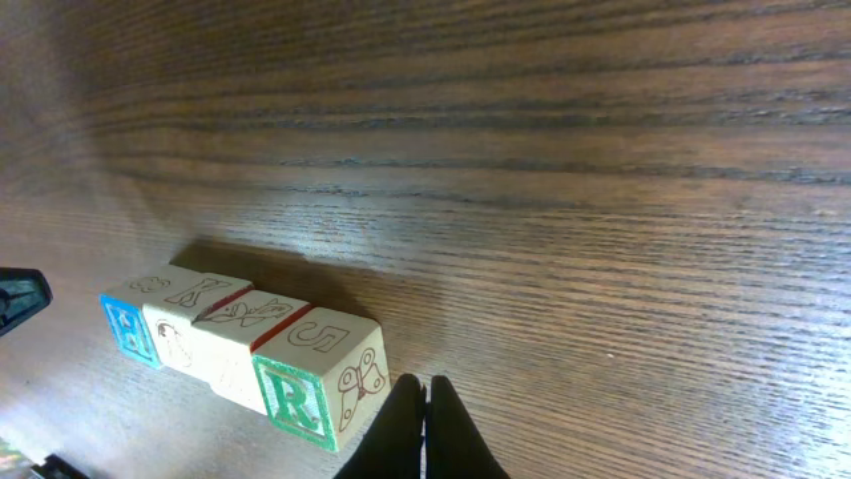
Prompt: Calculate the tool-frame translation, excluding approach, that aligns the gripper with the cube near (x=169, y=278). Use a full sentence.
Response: To line the gripper up with the cube near (x=169, y=278) in its own frame, it should move 10.8 centimeters to the left and 2.0 centimeters down.

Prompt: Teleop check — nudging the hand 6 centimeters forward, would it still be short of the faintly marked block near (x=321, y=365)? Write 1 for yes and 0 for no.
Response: 0

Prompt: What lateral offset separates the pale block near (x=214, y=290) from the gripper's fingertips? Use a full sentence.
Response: To be in line with the pale block near (x=214, y=290), the fingertips should slide 8.1 centimeters to the left.

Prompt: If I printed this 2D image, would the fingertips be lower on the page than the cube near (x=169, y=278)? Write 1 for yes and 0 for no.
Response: 1.

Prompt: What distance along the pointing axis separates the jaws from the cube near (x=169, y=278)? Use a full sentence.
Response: Along where the gripper points, the separation between its tips and the cube near (x=169, y=278) is 8.6 centimeters.

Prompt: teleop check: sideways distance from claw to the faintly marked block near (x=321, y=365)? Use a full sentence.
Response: The sideways correction needed to align the end effector with the faintly marked block near (x=321, y=365) is 2.9 centimeters to the left.

